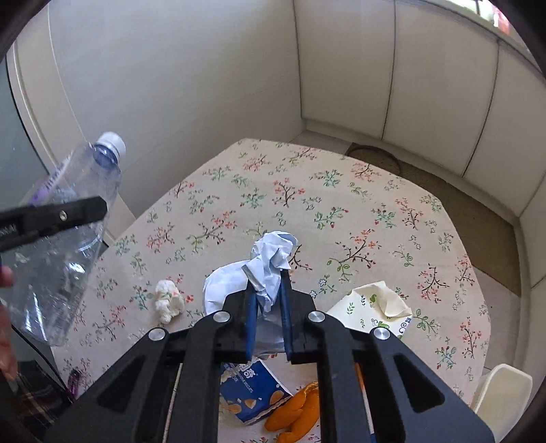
In this picture, how far from the camera is the small crumpled tissue @ (x=168, y=300)?
21.4cm
From the camera's point of view, is the floral tablecloth @ (x=341, y=211) or the folded patterned paper napkin @ (x=372, y=310) farther away?
the floral tablecloth
Depth of the blue snack packet @ (x=252, y=392) from the viewer?
15.2cm
Quick one: point (x=275, y=194) or the crumpled white paper ball @ (x=262, y=273), which is farther out from the camera?
point (x=275, y=194)
the depth at point (x=390, y=206)?
28.6cm
What's the as-the-crow-flies distance from the floral tablecloth @ (x=341, y=211) to the blue snack packet @ (x=252, y=392)?
25.5cm
Can you tell me whether point (x=169, y=237) or point (x=249, y=57) is closer to the camera?
point (x=169, y=237)
